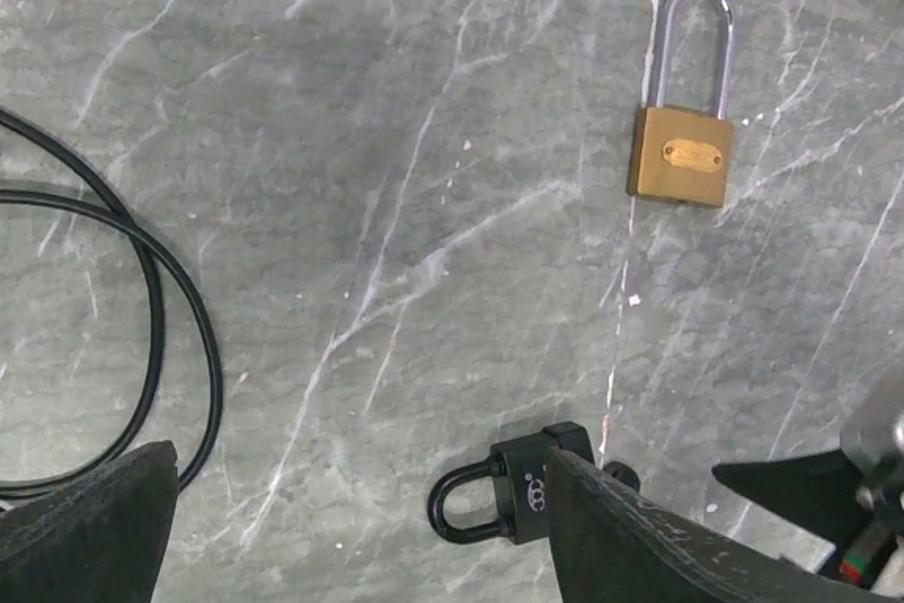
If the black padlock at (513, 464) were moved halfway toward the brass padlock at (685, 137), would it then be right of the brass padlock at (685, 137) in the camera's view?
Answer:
no
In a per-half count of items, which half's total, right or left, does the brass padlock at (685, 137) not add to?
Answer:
left
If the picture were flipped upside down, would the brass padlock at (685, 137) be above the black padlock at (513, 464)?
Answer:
no
